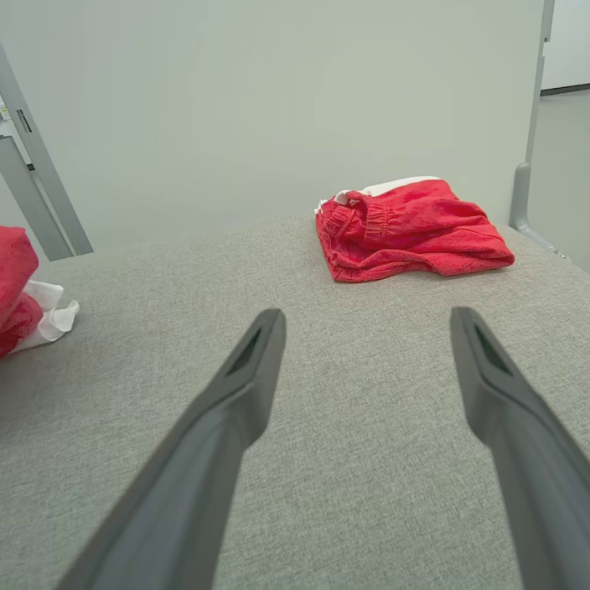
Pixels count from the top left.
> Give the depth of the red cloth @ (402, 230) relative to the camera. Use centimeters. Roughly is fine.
35
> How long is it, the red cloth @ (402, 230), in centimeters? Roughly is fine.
15
